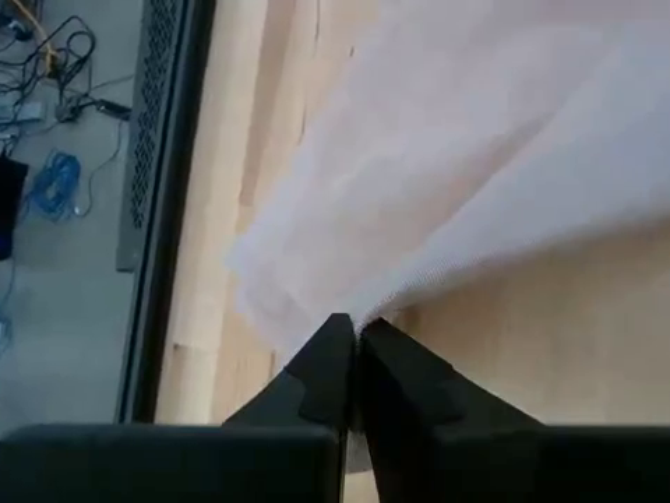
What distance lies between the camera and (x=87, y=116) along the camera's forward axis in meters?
1.821

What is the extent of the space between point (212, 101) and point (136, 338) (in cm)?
18.1

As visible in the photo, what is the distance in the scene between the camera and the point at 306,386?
0.220ft

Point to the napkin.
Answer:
(330, 306)

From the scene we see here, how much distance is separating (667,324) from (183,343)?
0.274 m

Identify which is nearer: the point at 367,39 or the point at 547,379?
the point at 547,379

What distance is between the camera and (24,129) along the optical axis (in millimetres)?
2073

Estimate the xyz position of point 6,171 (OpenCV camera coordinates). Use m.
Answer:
(-1.486, -0.363, 1.961)

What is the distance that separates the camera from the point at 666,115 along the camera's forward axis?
183mm

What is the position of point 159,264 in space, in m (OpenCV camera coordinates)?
(-0.127, 0.010, 0.320)

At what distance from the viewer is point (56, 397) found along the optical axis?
1.706 metres

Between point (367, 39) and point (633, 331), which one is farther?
point (367, 39)

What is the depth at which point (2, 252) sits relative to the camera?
6.534 ft

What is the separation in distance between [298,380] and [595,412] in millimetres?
174

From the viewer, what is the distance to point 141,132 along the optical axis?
2.345ft

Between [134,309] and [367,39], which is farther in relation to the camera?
[134,309]

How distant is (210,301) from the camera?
0.307 meters

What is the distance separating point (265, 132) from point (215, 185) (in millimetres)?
53
